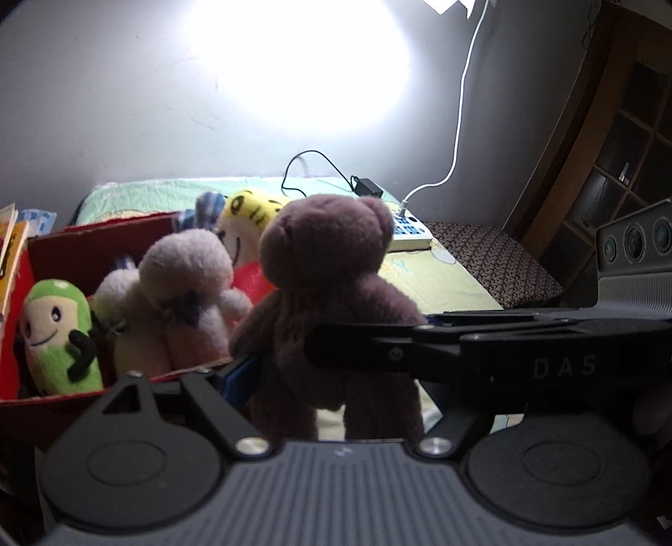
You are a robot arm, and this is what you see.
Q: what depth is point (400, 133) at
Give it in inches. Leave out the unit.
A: 32.5
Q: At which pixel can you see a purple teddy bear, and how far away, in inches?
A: (332, 303), 4.5 in
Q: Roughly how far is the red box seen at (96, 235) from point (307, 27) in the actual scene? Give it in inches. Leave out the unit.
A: 23.2
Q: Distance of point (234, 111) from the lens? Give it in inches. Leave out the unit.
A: 22.7
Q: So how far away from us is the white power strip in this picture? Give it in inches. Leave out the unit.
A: 25.0
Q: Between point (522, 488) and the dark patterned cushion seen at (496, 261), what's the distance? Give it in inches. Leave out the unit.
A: 45.5
